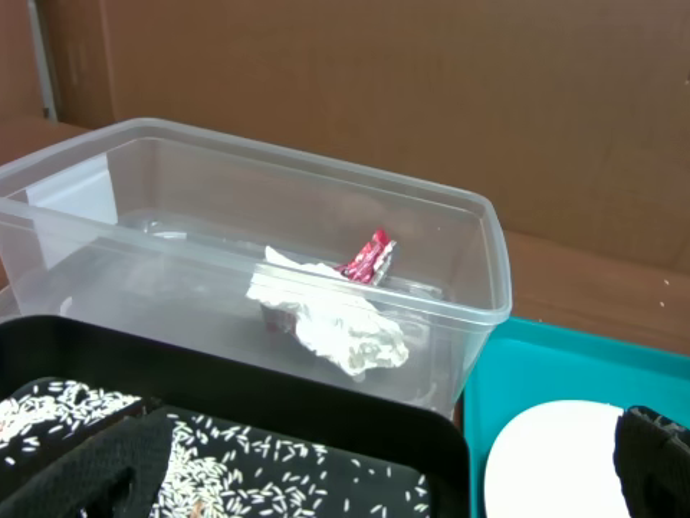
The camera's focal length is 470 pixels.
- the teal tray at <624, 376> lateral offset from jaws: right 198 millimetres
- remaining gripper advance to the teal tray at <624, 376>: 245 millimetres
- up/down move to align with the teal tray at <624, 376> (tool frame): down 194 millimetres
